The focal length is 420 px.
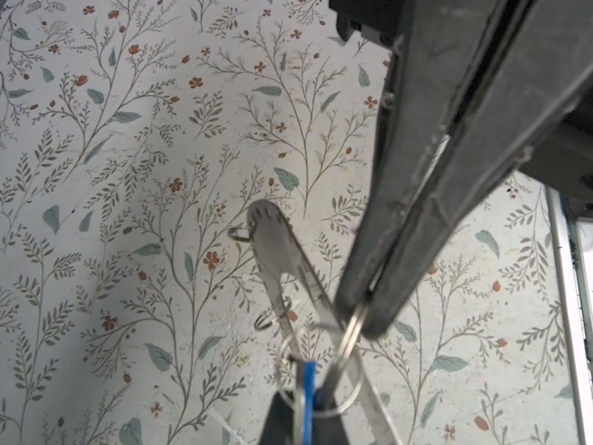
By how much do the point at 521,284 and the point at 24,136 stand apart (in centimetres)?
55.2

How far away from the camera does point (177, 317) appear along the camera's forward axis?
1.329 feet

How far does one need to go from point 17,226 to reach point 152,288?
17.2 cm

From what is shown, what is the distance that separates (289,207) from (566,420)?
10.97 inches

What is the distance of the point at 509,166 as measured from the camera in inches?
3.31

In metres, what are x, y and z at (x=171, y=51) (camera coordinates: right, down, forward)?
(-0.158, -0.204, 0.520)

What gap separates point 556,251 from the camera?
38.8 cm

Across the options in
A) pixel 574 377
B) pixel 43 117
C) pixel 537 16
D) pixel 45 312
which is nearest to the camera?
pixel 537 16

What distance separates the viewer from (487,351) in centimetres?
36.7

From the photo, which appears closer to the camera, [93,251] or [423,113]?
[423,113]

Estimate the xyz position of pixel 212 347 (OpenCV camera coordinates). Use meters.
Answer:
(-0.075, 0.101, 0.393)

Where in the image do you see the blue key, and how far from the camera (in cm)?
(310,384), 9.4 cm

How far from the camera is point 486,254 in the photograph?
1.289 ft

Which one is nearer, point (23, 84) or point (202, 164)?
point (202, 164)

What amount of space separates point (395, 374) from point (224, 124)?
0.967 feet

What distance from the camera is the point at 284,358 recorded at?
0.383 m

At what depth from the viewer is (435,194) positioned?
0.084m

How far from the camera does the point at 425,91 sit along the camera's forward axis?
8.4 cm
